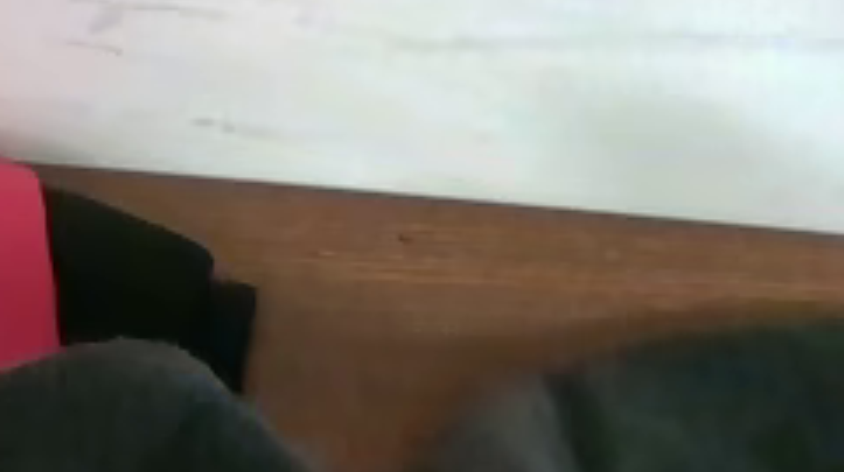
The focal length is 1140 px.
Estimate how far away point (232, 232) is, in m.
0.344
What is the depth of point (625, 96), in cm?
31.2
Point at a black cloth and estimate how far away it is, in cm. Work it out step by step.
Location: (141, 288)
Edge pixels: (52, 264), (252, 318)
Size in pixels = sqrt((252 - 52)**2 + (318 - 264)**2) = 207 px
Actual size ~ 5.7 cm
Depth = focal length * actual size / size in pixels = 1140 * 5.7 / 207 = 31.4 cm
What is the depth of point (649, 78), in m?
0.304
